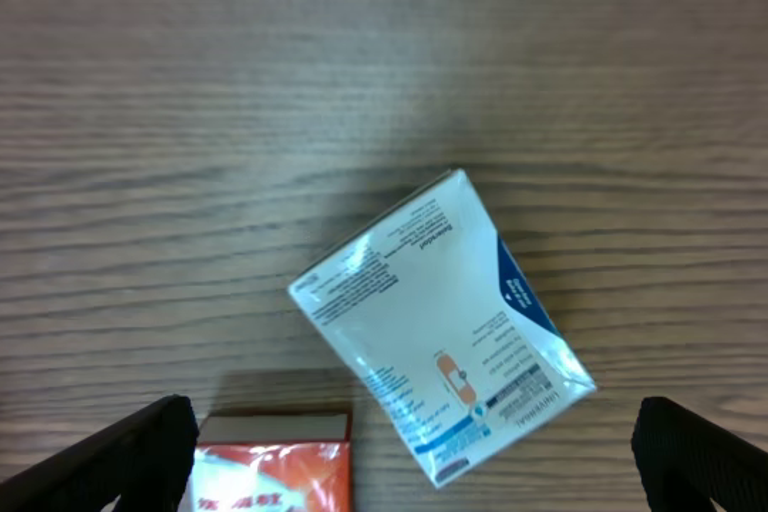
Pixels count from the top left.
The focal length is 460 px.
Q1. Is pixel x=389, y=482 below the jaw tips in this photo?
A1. yes

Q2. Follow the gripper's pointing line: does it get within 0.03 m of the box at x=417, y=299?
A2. yes

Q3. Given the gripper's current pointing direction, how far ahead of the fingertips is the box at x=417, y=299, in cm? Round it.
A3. about 8 cm

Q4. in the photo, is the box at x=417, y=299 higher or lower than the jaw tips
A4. higher

